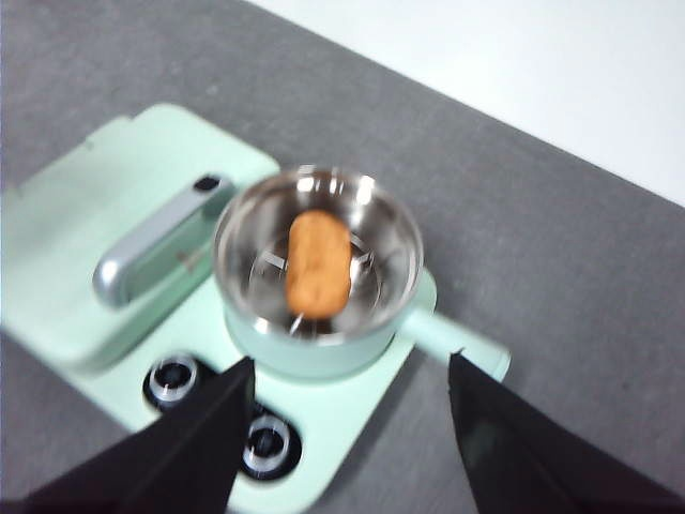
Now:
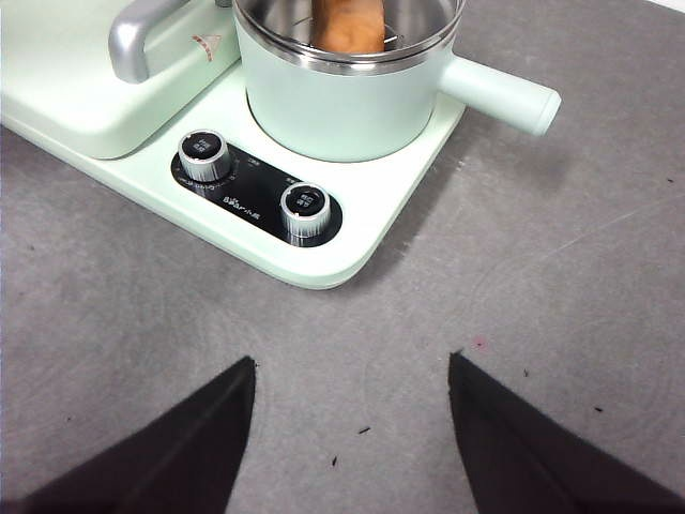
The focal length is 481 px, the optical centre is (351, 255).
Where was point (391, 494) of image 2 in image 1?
out of view
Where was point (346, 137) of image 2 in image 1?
[311, 371]
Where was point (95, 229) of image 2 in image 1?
[67, 425]
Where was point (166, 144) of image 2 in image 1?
[140, 360]
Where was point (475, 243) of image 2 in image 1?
[433, 453]
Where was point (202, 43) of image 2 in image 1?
[184, 262]
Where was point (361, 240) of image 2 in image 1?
[317, 479]
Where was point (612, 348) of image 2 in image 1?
out of view
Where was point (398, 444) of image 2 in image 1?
out of view
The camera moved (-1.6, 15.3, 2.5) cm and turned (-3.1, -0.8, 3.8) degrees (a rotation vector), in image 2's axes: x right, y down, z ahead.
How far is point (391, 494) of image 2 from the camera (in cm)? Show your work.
In image 1: out of view, so can't triangulate
Depth by eye ≈ 30.2 cm
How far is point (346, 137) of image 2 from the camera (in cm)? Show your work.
In image 1: (311, 371)
Lens distortion: small
Without the rotation = (311, 371) rotated by (3.1, 0.8, -3.8) degrees = (325, 346)
Shift in y = 346 - 137 = 209 px
Pixels from centre = 346 - 255 = 91 px
Depth = (focal length · move down - pixels from centre · move ahead) / shift = (481 · 15.3 - 91 · 2.5) / 209 = (7359.3 - 227.5) / 209 = 7131.8 / 209 = 34.1 cm
